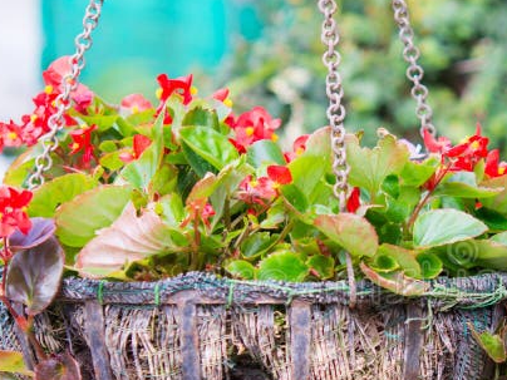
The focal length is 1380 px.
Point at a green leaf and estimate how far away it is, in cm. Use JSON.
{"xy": [124, 243], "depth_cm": 90.7}
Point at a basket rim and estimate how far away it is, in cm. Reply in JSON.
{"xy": [288, 290], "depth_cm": 88.6}
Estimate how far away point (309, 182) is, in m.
0.965
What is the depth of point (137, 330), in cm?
90.2
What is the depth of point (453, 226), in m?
0.945
